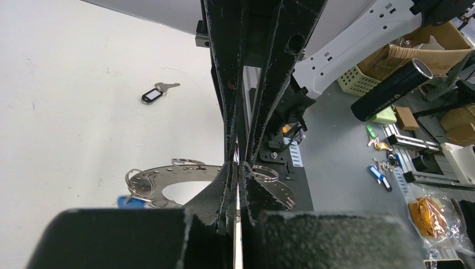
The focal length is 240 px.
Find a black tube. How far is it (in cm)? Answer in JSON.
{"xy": [413, 74], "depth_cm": 61.9}
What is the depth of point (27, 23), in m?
0.435
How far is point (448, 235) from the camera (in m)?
0.605
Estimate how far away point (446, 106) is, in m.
3.124
